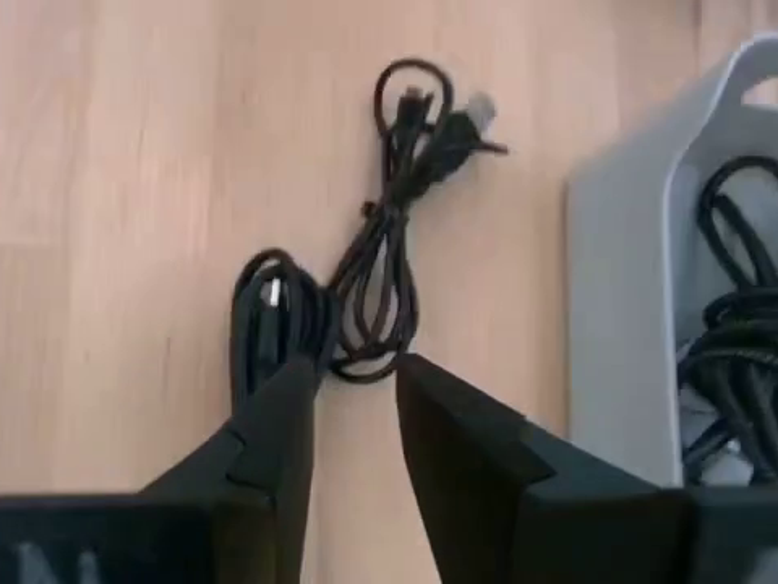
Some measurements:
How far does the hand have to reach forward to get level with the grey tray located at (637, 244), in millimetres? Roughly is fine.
approximately 82 millimetres
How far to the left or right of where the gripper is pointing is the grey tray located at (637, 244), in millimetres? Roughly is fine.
right 104 millimetres
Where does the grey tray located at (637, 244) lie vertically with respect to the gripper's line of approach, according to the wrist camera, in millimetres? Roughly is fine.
up 7 millimetres
